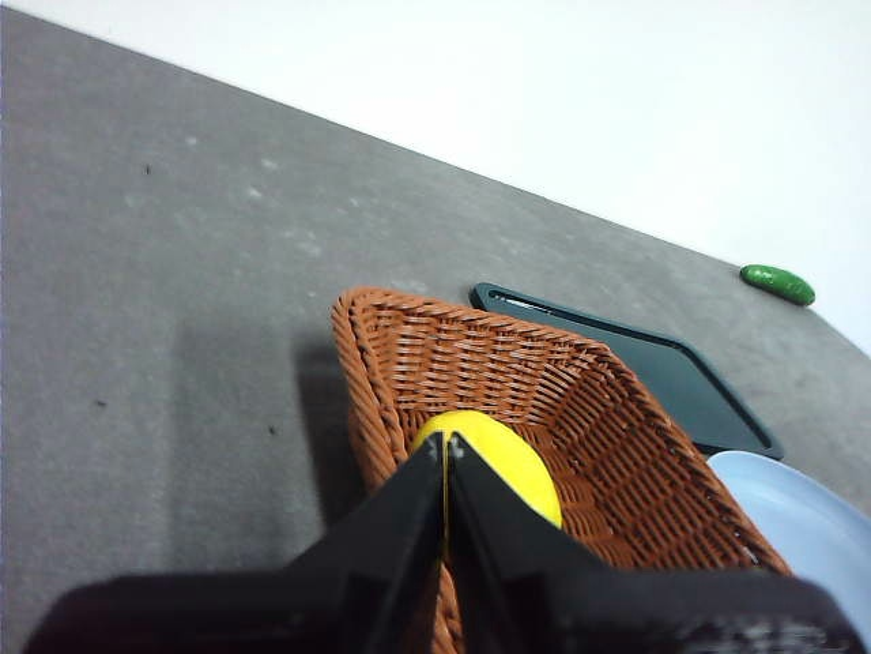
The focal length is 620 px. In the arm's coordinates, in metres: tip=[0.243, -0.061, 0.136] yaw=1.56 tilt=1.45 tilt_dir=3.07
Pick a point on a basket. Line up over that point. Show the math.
Basket: at (572, 410)
Going straight down, the gripper lands: below the image
Gap right in the image ≈ 0.132 m
Gap up in the image ≈ 0.208 m
Image right, in the arm's axes = (cos(yaw), sin(yaw)) = (cos(1.56), sin(1.56)) = (0.011, 1.000)
Image up, in the arm's axes = (-sin(yaw), cos(yaw)) = (-1.000, 0.011)
Move = gap right × image right + gap up × image up = 0.132 × (0.011, 1.000) + 0.208 × (-1.000, 0.011) = (-0.207, 0.134) m
New position = tip + move = (0.243, -0.061) + (-0.207, 0.134) = (0.036, 0.073) m
Length of the move = √((-0.207)² + 0.134²) = 0.247 m
Lined up before moving (within 0.02 m)? 0.247 ≥ 0.02, so no
